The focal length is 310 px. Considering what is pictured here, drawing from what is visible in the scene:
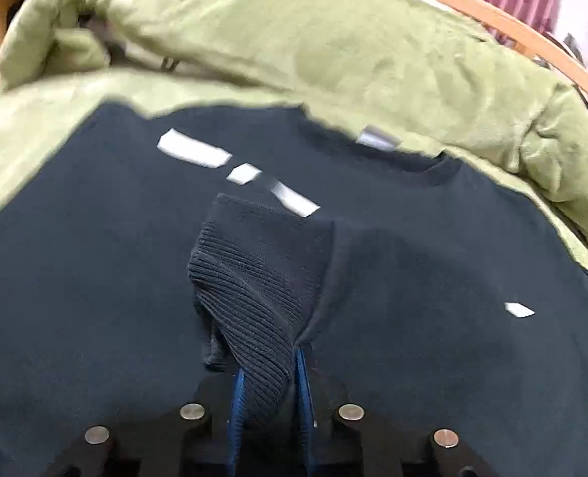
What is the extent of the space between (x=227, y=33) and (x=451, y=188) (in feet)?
1.03

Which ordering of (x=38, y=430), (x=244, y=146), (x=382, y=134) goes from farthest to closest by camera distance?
(x=382, y=134)
(x=244, y=146)
(x=38, y=430)

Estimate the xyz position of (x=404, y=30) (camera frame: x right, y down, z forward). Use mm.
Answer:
(158, -297, 350)

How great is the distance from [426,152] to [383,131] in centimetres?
5.0

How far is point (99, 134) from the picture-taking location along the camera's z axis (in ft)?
0.62

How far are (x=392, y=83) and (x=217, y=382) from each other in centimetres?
36.7

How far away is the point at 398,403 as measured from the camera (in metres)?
0.12

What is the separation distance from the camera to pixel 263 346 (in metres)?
0.11

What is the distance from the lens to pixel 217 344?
0.386 ft

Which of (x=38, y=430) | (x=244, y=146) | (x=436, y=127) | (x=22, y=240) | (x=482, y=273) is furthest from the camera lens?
(x=436, y=127)

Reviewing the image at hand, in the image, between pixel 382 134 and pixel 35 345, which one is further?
pixel 382 134

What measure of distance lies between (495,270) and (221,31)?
39.2 cm

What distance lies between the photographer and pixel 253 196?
17.6 cm

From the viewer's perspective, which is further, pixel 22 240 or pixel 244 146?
pixel 244 146

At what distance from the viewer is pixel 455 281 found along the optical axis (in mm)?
168

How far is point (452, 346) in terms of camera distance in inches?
5.46

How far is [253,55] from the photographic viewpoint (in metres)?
0.33

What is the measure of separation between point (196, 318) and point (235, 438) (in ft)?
0.23

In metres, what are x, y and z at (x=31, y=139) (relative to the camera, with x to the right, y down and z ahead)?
(-0.280, -0.120, 0.238)

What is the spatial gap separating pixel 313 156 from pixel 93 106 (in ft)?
0.91

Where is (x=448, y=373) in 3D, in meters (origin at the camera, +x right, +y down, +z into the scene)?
(0.077, 0.063, 0.129)

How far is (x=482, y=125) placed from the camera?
0.31 meters

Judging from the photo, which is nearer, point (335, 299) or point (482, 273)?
point (335, 299)
